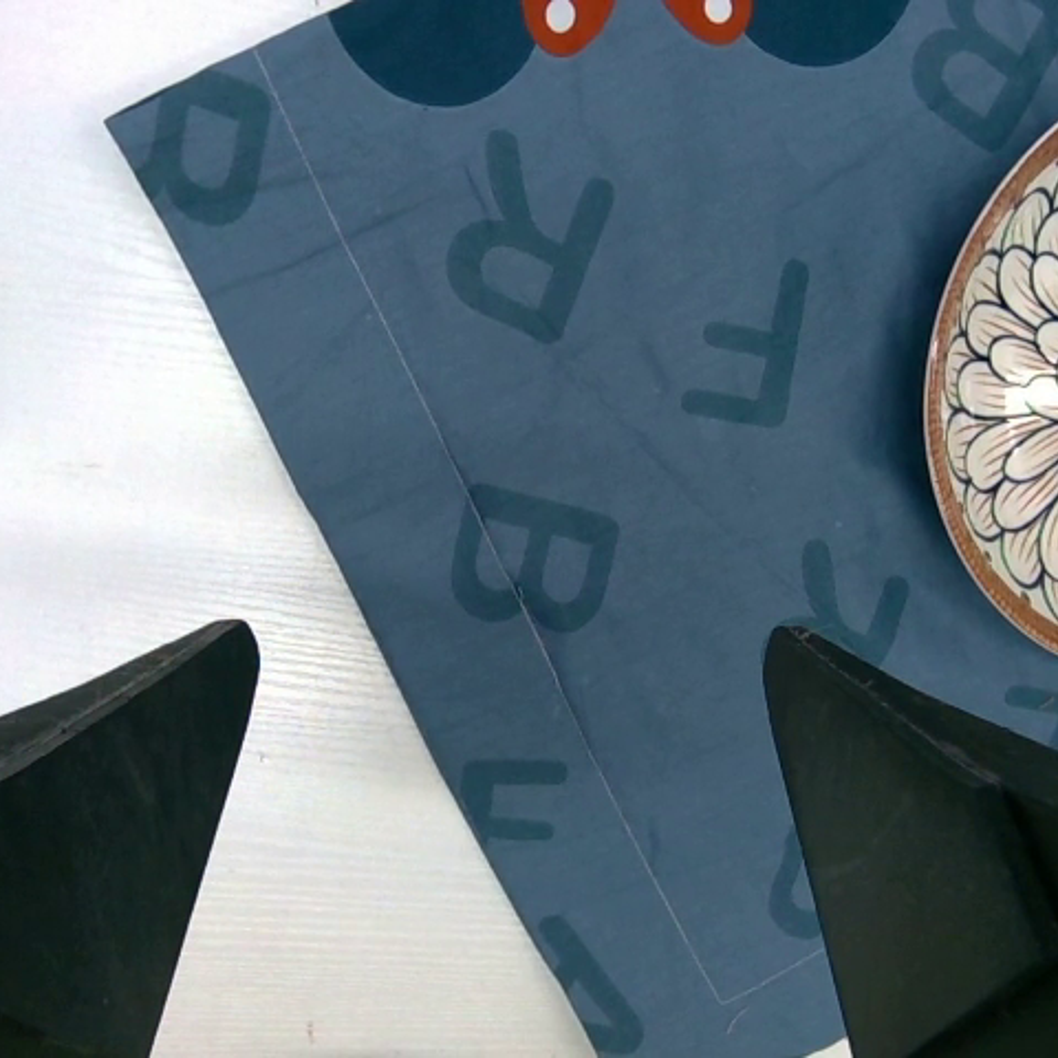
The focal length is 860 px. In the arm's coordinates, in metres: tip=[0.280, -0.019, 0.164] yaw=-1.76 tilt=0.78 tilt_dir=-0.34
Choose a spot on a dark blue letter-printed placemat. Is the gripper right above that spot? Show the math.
Dark blue letter-printed placemat: pixel (578, 320)
Where the gripper would land: (462, 543)
Error right in the image ≈ 0.039 m
Error up in the image ≈ 0.075 m
Image right, in the arm's axes = (cos(yaw), sin(yaw)) = (cos(-1.76), sin(-1.76)) = (-0.188, -0.982)
Image up, in the arm's axes = (-sin(yaw), cos(yaw)) = (0.982, -0.188)
Move = error right × image right + error up × image up = 0.039 × (-0.188, -0.982) + 0.075 × (0.982, -0.188) = (0.066, -0.052) m
Target = tip + move = (0.280, -0.019) + (0.066, -0.052) = (0.346, -0.071) m
Distance to move = √(0.066² + (-0.052)²) = 0.084 m
Lined up (within 0.02 m)? 0.084 ≥ 0.02, so no
